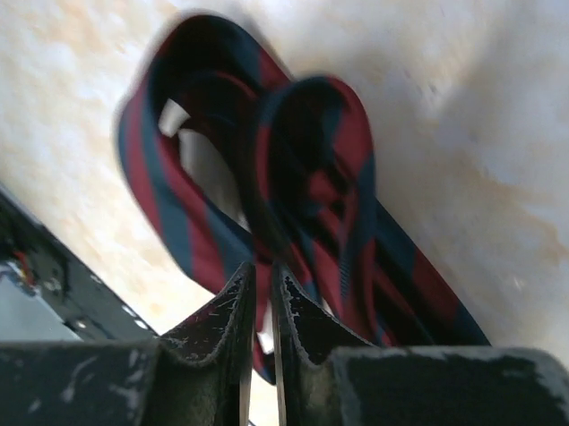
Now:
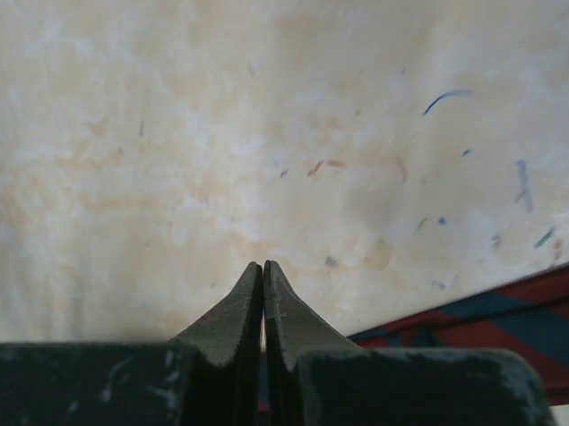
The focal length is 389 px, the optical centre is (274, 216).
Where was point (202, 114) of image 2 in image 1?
out of view
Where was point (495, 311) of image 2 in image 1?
out of view
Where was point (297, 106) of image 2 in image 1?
out of view
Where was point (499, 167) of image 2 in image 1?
out of view
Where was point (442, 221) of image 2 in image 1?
out of view
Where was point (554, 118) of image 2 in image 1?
out of view
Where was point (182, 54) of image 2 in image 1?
out of view
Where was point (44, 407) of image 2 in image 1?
on the gripper
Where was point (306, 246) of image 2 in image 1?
out of view
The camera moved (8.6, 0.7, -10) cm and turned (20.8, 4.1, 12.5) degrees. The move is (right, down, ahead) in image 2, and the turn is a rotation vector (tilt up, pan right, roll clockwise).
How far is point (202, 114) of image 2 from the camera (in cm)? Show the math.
Same point in image 1: out of view, so can't triangulate
Depth by eye ≈ 24.1 cm
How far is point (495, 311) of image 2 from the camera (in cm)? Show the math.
Same point in image 1: out of view, so can't triangulate
Depth by eye ≈ 19.0 cm
